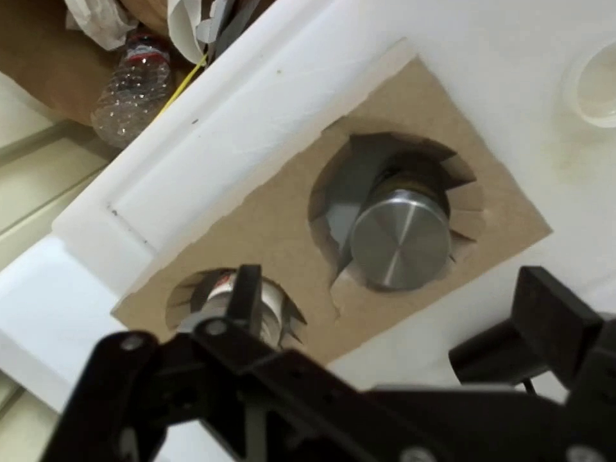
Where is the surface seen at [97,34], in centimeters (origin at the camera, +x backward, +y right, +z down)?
(-49.1, -22.1, -20.6)

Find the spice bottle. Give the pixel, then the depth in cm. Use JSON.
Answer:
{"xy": [400, 242], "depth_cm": 20.6}

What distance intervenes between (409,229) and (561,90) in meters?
0.14

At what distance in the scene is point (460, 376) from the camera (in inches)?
12.85

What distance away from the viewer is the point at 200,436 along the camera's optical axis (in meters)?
0.37

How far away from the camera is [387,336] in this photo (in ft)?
1.16

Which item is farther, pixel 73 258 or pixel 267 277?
pixel 73 258

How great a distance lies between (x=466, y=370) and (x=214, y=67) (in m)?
0.26

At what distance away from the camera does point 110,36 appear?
50.4cm

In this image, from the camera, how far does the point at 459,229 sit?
0.745ft

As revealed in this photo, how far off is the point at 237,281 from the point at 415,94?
11.5cm

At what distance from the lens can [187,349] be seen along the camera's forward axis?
0.11 m

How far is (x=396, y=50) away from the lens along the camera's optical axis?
0.811 ft

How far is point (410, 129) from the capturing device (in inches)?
8.14

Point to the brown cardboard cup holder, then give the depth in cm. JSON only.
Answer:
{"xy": [274, 231], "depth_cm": 23.7}

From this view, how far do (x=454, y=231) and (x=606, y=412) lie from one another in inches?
6.18

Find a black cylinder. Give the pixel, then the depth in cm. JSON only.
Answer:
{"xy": [495, 353], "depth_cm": 32.0}

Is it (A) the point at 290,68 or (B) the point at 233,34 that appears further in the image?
(B) the point at 233,34

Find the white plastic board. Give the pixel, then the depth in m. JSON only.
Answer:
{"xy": [609, 206], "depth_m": 0.293}

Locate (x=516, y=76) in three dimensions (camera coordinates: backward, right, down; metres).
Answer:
(-0.262, 0.114, -0.085)

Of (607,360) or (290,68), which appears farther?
(290,68)
